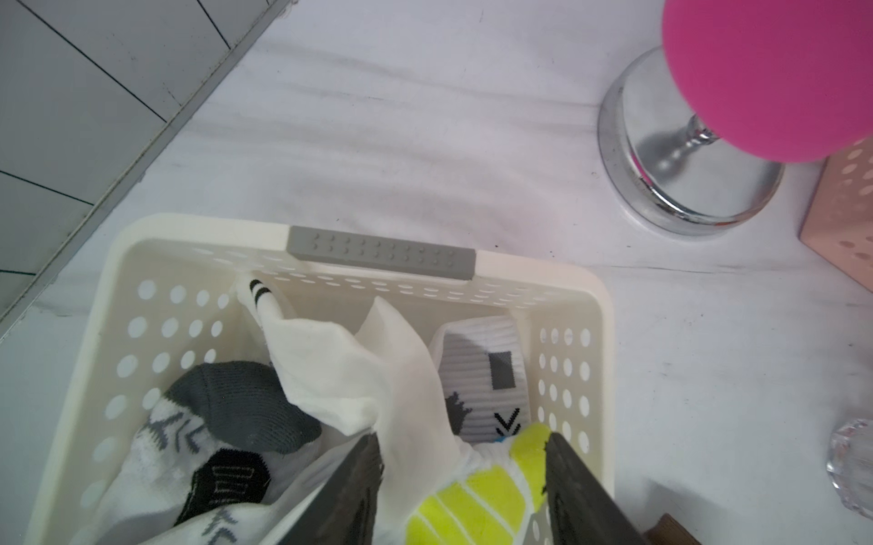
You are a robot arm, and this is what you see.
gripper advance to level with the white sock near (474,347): 8.2 centimeters
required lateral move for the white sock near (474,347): Right
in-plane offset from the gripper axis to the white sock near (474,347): Right 1.4 centimeters, then down 3.1 centimeters
